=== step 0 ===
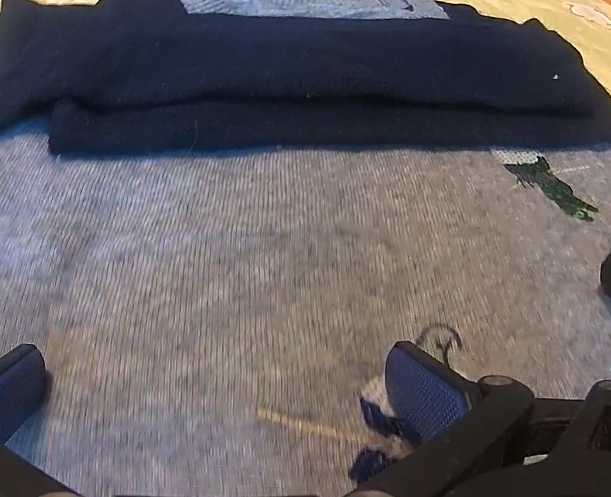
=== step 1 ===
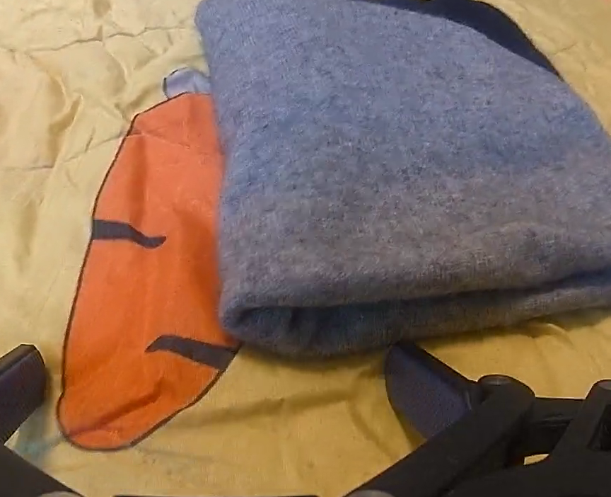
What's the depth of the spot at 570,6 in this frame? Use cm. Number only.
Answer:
50.4
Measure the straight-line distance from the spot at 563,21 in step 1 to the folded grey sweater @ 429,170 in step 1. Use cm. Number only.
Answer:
38.8
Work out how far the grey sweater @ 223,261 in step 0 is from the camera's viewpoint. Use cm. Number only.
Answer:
17.1
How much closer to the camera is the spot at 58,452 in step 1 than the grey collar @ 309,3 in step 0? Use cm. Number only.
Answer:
23.5
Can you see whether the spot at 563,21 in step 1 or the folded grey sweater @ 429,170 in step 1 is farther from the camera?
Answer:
spot at 563,21 in step 1
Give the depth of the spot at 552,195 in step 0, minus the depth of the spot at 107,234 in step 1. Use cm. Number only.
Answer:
4.9
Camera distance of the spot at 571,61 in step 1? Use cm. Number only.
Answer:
36.2
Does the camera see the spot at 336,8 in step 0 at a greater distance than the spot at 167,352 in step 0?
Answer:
Yes
